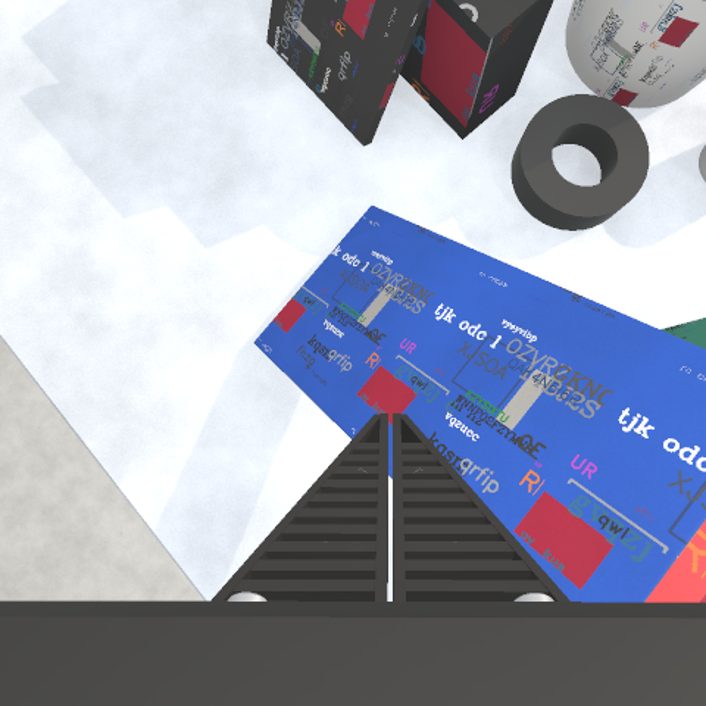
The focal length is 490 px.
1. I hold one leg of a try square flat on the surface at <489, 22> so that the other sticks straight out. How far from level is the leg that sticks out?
~89°
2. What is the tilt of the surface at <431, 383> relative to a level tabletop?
~36°
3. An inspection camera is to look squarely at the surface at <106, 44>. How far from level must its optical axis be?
~90°
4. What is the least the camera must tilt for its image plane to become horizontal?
~7°
